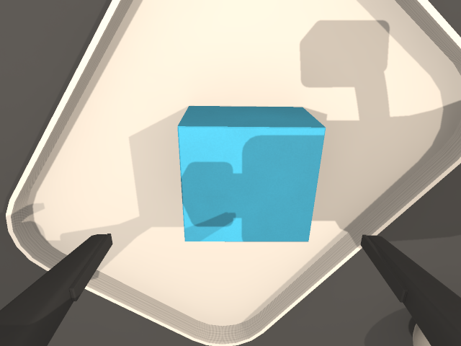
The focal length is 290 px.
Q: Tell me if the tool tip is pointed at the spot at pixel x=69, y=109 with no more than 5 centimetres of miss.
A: No.
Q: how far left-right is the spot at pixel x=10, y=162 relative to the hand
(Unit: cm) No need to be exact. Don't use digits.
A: Left by fourteen centimetres.
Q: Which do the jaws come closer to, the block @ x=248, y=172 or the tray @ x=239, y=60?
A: The block.
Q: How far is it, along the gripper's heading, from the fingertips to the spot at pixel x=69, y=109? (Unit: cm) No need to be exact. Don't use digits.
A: Nine centimetres.
